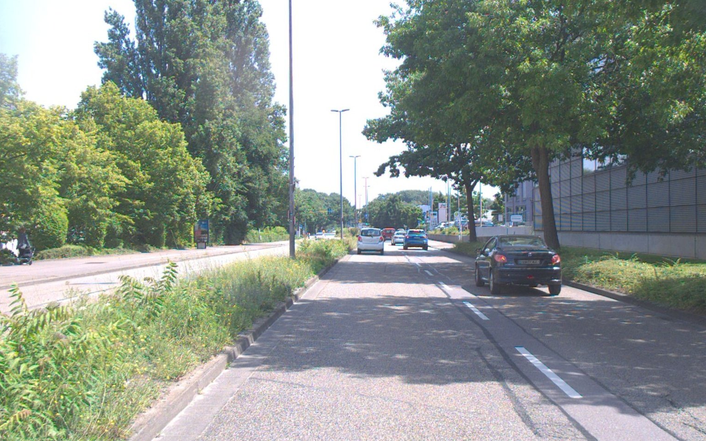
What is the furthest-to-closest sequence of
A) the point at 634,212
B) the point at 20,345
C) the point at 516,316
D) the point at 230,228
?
1. the point at 230,228
2. the point at 634,212
3. the point at 516,316
4. the point at 20,345

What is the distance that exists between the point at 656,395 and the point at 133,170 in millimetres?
44154

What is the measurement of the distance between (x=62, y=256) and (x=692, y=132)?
29643 mm

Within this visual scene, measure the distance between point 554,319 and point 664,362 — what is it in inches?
179

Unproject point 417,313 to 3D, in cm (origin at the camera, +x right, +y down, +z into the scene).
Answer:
(123, 170, 1422)

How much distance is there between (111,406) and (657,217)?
33622 mm

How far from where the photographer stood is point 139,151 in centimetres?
4988

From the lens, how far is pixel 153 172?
49.3 m

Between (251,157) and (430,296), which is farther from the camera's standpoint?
(251,157)

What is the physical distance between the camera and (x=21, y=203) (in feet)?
107

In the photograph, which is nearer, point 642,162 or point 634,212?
point 642,162

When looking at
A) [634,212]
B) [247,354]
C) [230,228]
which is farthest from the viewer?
[230,228]

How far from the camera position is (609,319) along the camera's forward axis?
13693mm

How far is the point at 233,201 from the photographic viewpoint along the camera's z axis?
71.3 m

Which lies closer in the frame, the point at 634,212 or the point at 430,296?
the point at 430,296

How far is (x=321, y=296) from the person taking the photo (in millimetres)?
17450

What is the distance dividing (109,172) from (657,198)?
29.4 metres

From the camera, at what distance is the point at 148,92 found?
74.3m

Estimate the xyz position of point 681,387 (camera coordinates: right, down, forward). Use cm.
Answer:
(342, 166, 770)

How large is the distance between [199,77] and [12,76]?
44.6m

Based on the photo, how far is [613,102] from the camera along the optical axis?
2552cm

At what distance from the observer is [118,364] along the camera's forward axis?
562 centimetres

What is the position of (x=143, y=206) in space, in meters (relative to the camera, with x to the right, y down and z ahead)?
(-13.54, -0.84, 48.75)
